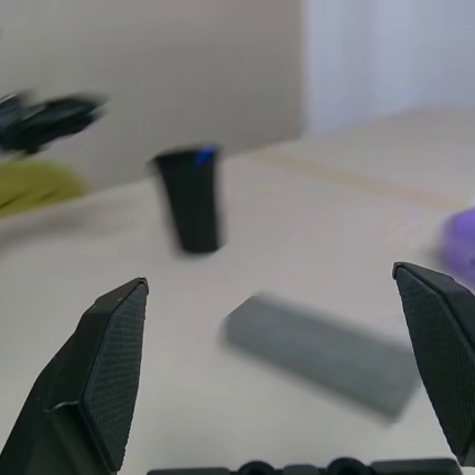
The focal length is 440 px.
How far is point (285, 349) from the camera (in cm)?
33.0
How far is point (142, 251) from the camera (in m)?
0.558
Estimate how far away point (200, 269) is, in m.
0.500
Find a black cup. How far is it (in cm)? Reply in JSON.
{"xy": [186, 170], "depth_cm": 48.0}
